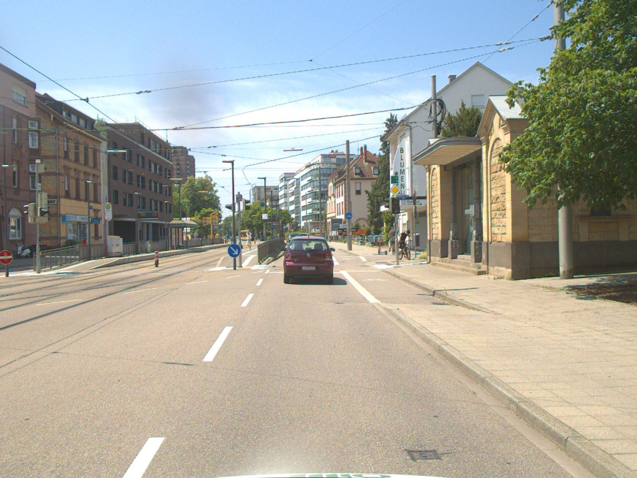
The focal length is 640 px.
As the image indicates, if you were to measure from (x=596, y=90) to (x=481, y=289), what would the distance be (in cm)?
584

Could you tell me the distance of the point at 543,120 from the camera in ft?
46.1

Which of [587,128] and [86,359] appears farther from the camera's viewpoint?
[587,128]

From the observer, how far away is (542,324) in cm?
1014

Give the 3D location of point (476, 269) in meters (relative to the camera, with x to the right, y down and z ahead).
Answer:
(5.29, 0.95, 21.66)

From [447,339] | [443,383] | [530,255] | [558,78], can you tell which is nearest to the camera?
[443,383]

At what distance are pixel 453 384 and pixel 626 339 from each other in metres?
3.25

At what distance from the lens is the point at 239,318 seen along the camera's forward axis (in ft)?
37.3

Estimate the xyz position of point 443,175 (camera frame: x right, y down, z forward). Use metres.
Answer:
(5.40, -2.64, 27.98)

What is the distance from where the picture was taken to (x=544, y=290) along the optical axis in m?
14.9

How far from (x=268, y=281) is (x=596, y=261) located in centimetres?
988

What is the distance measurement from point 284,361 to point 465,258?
1782 centimetres

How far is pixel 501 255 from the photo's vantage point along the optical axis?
65.9 feet

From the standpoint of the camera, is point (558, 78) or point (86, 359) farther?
point (558, 78)

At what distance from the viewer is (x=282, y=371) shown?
700 cm

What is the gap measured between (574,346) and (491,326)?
80.8 inches

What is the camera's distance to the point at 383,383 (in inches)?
259

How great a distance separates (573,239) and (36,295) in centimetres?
1508

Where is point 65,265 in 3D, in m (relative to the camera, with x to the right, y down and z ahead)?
(-14.03, 1.37, 35.32)

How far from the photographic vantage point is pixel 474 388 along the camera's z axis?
252 inches

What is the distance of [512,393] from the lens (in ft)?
19.3

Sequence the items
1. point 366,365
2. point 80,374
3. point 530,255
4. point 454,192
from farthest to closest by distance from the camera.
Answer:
point 454,192 → point 530,255 → point 366,365 → point 80,374

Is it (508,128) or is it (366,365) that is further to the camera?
(508,128)
